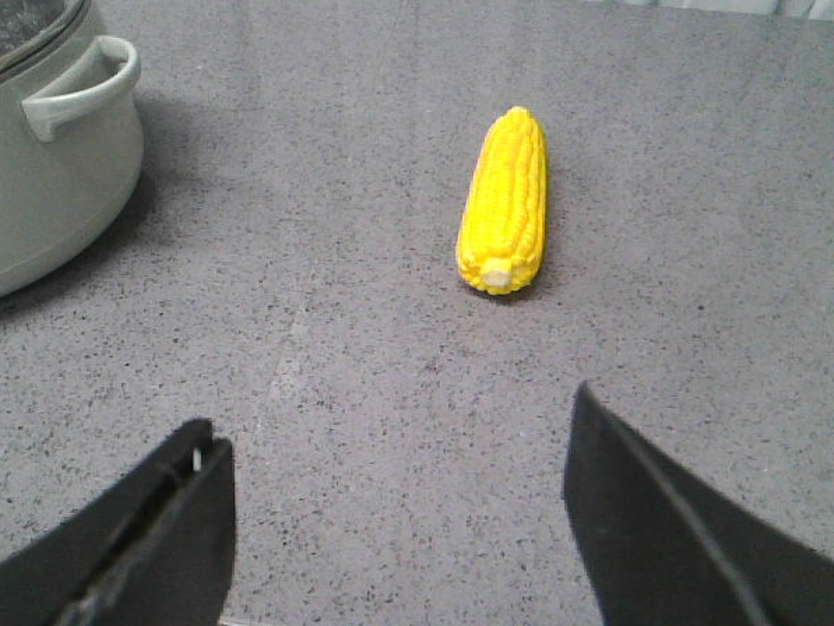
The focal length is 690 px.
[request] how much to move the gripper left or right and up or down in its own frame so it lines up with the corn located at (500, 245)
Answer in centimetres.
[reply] Right 6.2 cm and down 5.0 cm.
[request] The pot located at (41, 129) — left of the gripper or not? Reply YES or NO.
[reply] YES.
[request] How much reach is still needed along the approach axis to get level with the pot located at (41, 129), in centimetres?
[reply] 25.6 cm.
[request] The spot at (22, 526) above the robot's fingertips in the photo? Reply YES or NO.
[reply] NO.
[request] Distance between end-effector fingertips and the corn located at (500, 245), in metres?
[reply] 0.283 m.
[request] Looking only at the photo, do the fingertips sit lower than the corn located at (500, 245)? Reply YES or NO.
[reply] YES.
